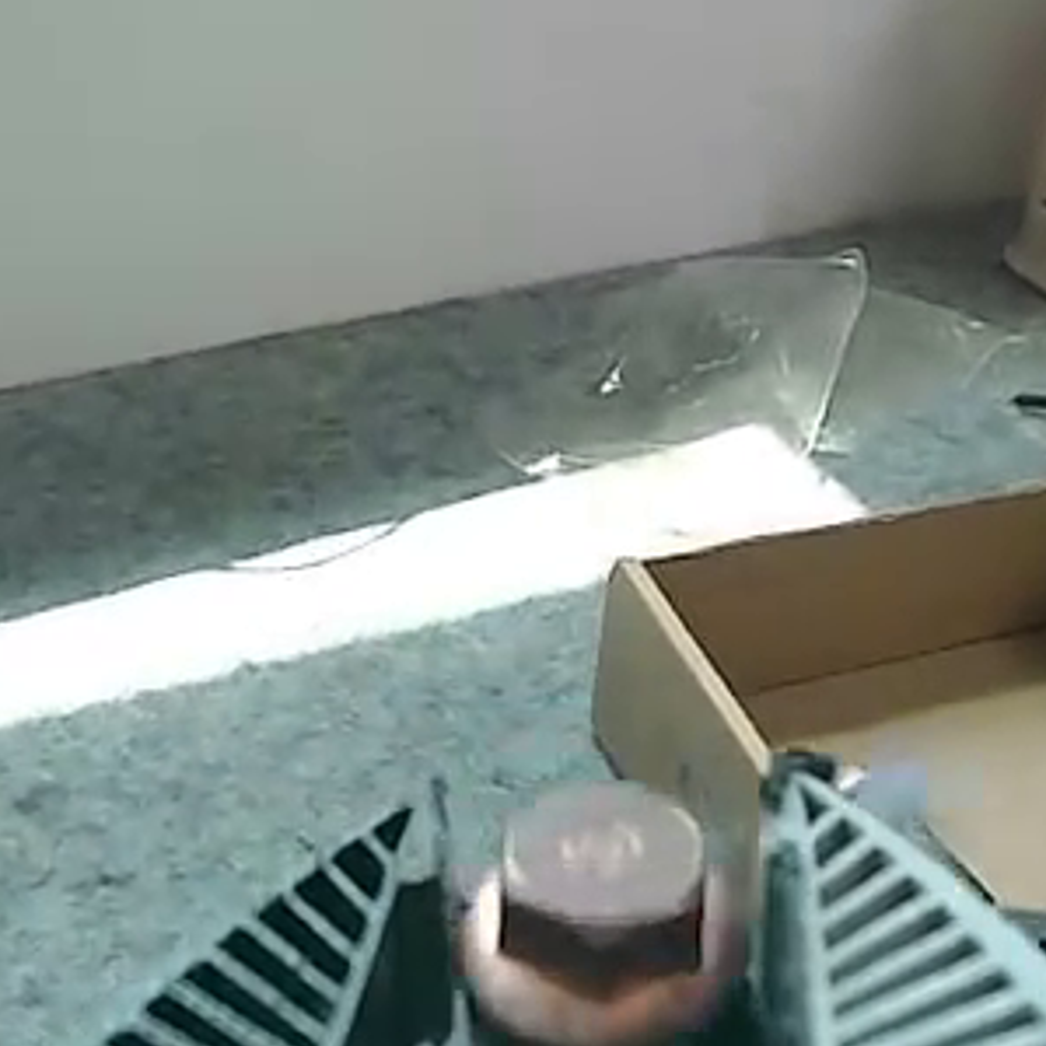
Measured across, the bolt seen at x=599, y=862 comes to 0.015 m.
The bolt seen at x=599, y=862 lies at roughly 0.118 m from the camera.
